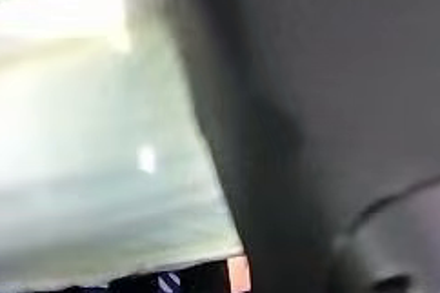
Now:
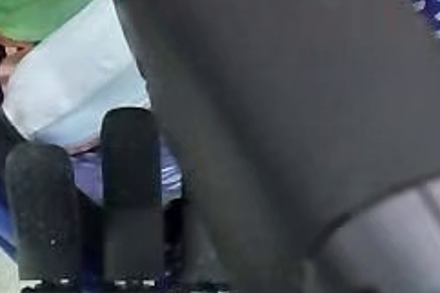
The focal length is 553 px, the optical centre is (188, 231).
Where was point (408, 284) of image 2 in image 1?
moved
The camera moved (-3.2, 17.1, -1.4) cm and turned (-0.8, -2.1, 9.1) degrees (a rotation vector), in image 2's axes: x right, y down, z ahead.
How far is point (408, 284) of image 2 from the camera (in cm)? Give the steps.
Match in image 1: it moved, so can't triangulate
Depth ≈ 4.9 cm
